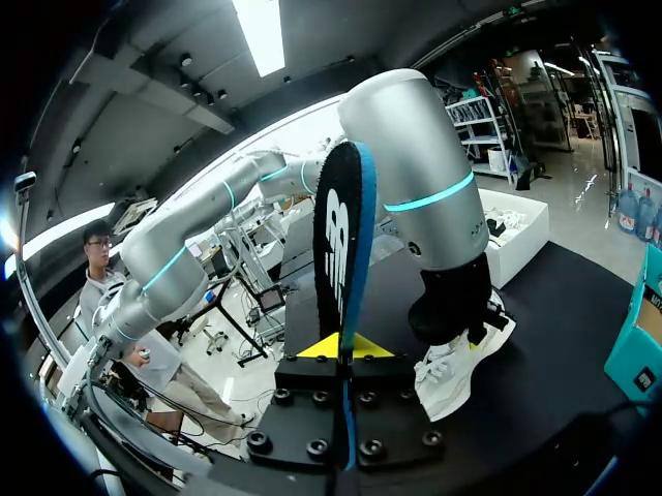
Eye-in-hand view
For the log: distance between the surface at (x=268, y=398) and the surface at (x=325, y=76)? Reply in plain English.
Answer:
roughly 18.1 ft
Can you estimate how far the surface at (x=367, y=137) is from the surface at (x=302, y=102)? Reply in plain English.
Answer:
Estimated: 16.0 ft.
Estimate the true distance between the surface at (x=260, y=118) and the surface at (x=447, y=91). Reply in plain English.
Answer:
approx 12.2 ft
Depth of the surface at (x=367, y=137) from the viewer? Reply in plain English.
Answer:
Depth: 0.5 ft.
